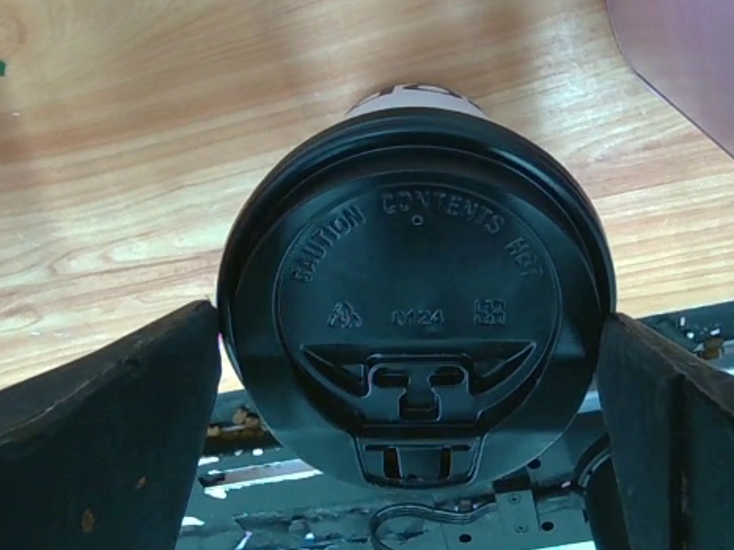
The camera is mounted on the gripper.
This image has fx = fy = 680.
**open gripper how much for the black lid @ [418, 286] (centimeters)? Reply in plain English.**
8.4 centimetres or so.

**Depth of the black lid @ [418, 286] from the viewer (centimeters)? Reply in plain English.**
That's 14.0 centimetres.

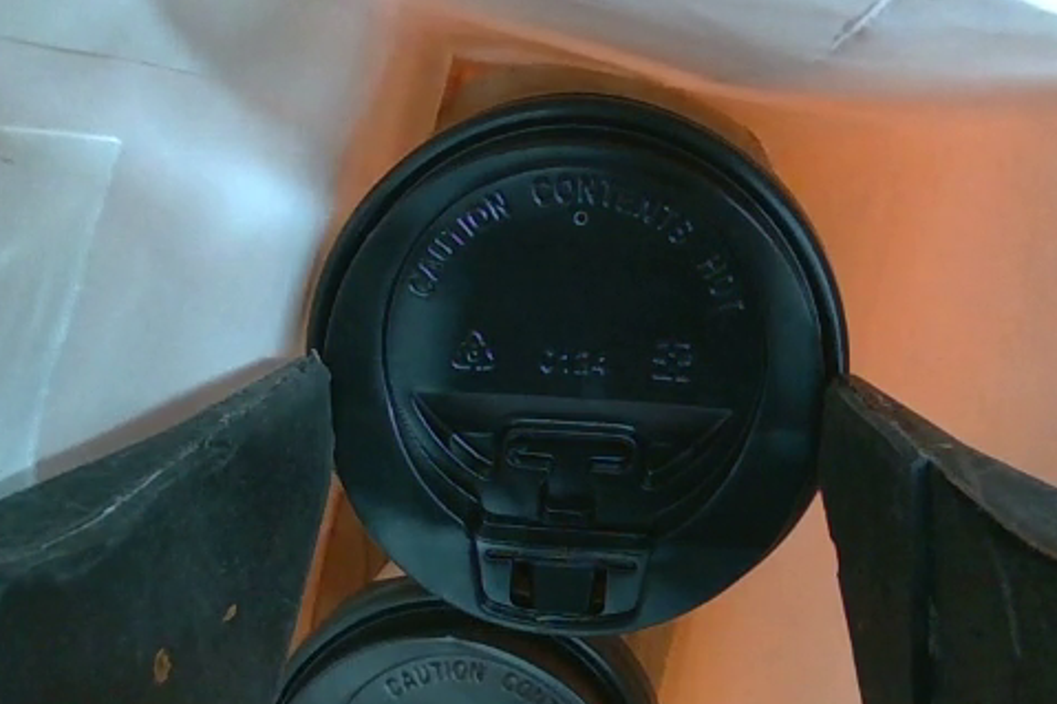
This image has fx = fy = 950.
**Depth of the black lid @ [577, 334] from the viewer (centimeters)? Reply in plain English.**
That's 13.9 centimetres.

